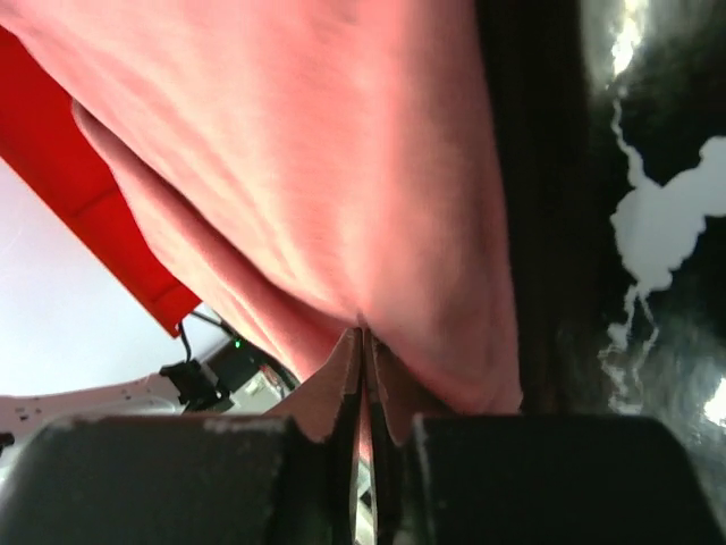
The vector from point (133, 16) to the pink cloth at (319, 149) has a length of 5.7 centimeters.
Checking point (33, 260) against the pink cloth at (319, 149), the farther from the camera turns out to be point (33, 260).
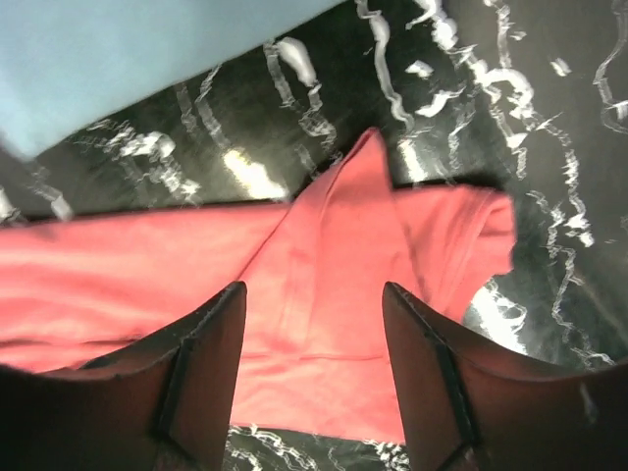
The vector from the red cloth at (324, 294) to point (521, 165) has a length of 15.0 centimeters.
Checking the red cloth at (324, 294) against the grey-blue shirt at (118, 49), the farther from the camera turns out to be the red cloth.
